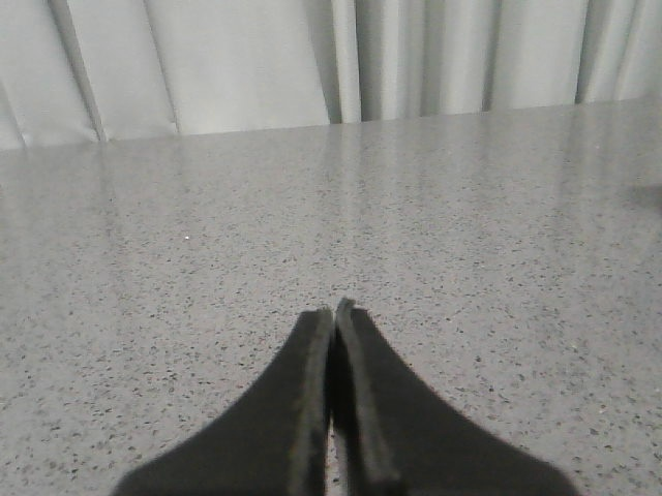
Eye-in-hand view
estimated depth of the surface at [503, 245] = 34 centimeters
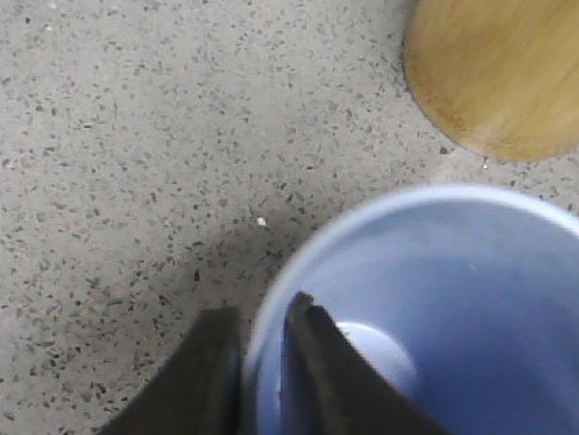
estimated depth of the surface at [108, 135] = 23 centimeters
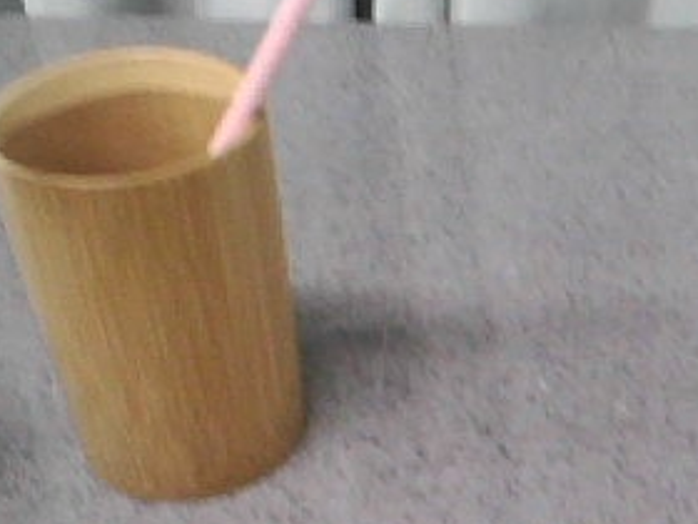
estimated depth of the surface at [567, 485] = 42 centimeters
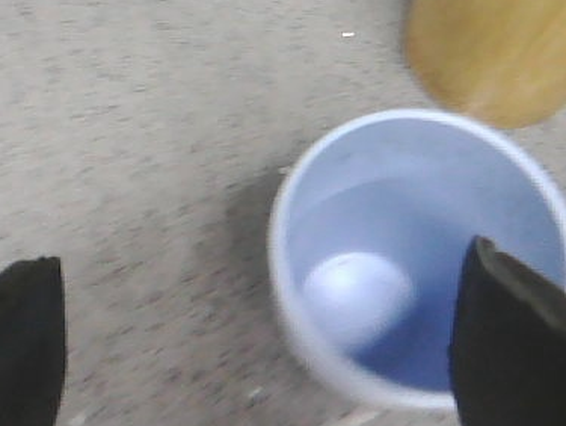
estimated depth of the surface at [113, 23] = 32 centimeters
